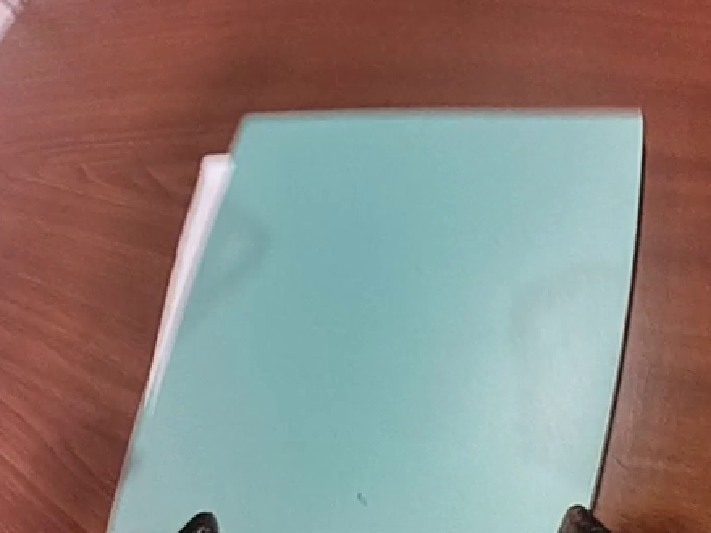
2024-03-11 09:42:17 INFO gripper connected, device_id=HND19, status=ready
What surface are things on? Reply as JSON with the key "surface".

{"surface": "brown wood-grain tabletop"}

Estimate the camera's range to pixel (159, 91).

0.395 m

Is the gap between the camera and the folder at pixel (412, 341) smaller than 0.2 m? Answer yes or no.

no

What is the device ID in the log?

HND19

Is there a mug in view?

No, there isn't.

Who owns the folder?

I can't tell from the photo who owns it.

